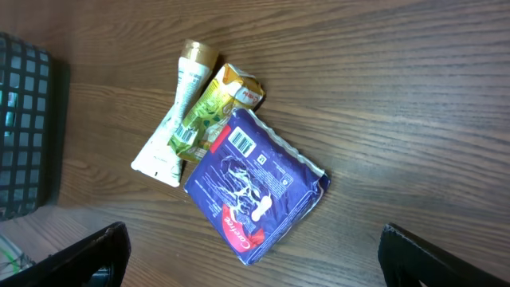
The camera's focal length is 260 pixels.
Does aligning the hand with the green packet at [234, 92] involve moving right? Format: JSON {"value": false}
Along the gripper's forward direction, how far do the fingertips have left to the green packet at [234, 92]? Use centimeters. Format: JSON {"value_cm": 22.3}
